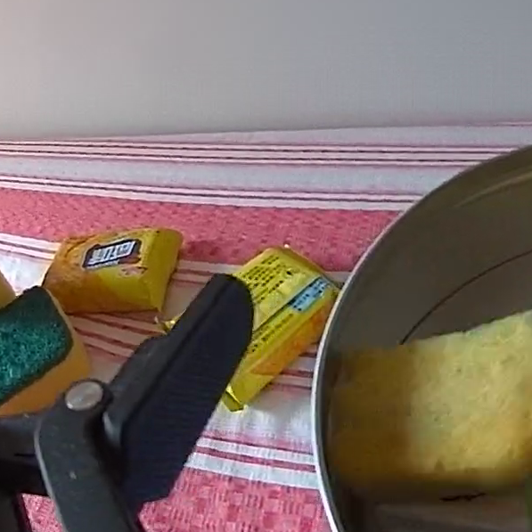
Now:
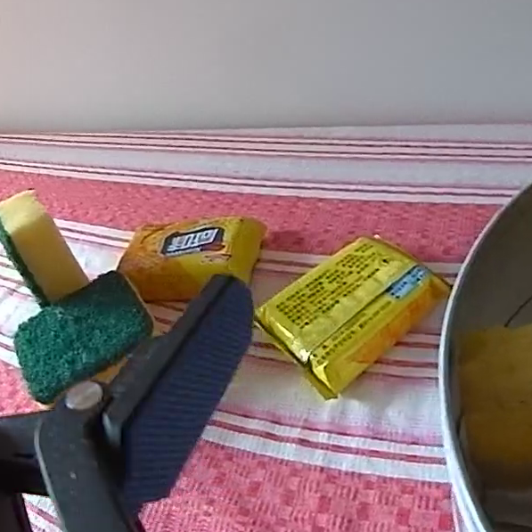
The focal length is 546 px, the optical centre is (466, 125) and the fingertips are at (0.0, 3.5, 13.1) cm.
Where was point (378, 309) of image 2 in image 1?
[280, 322]
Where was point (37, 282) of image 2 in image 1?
out of view
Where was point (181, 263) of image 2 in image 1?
[100, 276]
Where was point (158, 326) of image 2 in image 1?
[81, 340]
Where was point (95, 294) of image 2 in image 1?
[20, 310]
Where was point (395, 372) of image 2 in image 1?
[300, 383]
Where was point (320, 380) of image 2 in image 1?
[226, 392]
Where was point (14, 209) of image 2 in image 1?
out of view
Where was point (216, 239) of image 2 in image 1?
[133, 251]
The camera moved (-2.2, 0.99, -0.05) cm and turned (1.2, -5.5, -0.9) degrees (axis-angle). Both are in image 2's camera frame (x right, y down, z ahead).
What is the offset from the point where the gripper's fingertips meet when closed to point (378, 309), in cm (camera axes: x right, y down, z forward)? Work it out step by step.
In image 1: (280, 322)
Lens distortion: too large to triangulate
Depth by eye ≈ 21.2 cm
Right of the camera ≈ -3.6 cm
Down from the camera ≈ 7.5 cm
From the fingertips = (right, down, depth) - fingertips = (-3.6, 7.5, 21.2) - (0.0, 3.5, 13.1) = (-3.6, 4.0, 8.1) cm
Between the fingers? no
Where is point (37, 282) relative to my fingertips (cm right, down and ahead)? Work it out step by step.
In image 1: out of view, so can't triangulate
Depth by eye ≈ 18.1 cm
Right of the camera ≈ -19.2 cm
Down from the camera ≈ 7.1 cm
From the fingertips = (right, down, depth) - fingertips = (-19.2, 7.1, 18.1) - (0.0, 3.5, 13.1) = (-19.2, 3.6, 5.0) cm
Between the fingers? no
